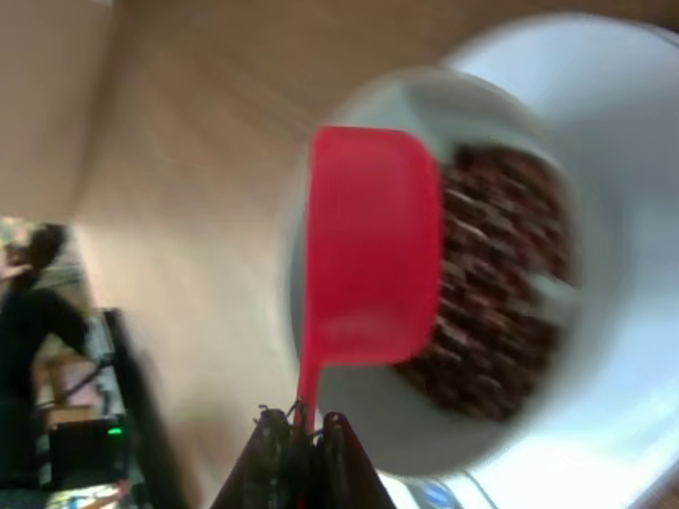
camera to point (x=590, y=219) longer than camera to point (x=462, y=46)?

no

Please tell me the depth of point (x=373, y=71) as seen from the camera.

about 30.8 cm

What's the depth to point (x=178, y=350)?

about 49.7 cm

Calculate the distance from point (x=178, y=350) to point (x=373, y=71).

about 32.0 cm

Camera distance of point (x=381, y=185)?

about 10.2 cm

Would you say point (x=366, y=180) sits under 20 cm away from the camera?

yes

Find the distance between point (x=381, y=185) and point (x=462, y=46).

about 18.7 cm

